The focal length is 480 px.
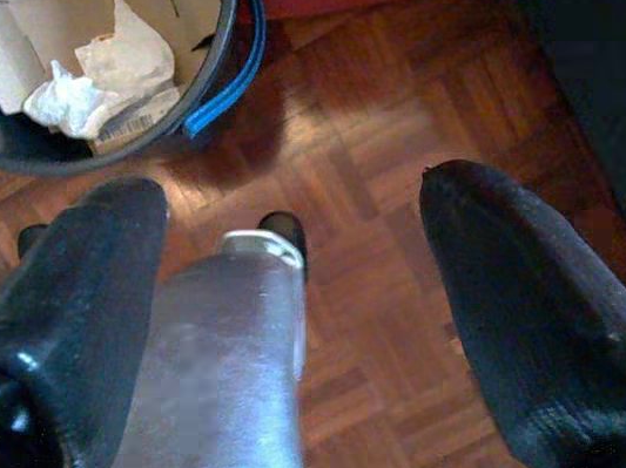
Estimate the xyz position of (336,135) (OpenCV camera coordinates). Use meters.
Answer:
(0.030, -0.127, 0.616)

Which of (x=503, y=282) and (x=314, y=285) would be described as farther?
(x=314, y=285)

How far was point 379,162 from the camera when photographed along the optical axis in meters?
0.62

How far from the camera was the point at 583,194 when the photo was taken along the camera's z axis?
63.1 centimetres

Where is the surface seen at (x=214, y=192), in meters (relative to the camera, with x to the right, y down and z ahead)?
(-0.133, -0.055, 0.633)

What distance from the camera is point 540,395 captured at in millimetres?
65

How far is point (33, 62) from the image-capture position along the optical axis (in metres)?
0.46

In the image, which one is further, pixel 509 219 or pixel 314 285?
pixel 314 285

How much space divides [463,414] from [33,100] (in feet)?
2.10

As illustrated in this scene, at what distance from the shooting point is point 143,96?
1.509ft

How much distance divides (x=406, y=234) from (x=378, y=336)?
0.14m

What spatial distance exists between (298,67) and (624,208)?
44.7 centimetres

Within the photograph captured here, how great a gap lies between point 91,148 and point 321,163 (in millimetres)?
281

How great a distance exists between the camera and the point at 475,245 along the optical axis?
0.08m

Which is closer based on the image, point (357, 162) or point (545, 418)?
point (545, 418)

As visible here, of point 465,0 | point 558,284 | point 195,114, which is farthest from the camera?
point 465,0

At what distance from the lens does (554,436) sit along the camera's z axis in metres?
0.06

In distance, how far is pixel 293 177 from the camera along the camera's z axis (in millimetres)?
623

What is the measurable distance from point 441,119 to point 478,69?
0.07 meters

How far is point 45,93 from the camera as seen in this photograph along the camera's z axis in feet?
1.43

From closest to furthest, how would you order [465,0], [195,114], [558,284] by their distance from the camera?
[558,284] → [195,114] → [465,0]

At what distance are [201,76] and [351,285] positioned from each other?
1.210ft

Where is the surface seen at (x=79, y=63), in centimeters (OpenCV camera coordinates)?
(-23.3, -17.0, 46.3)
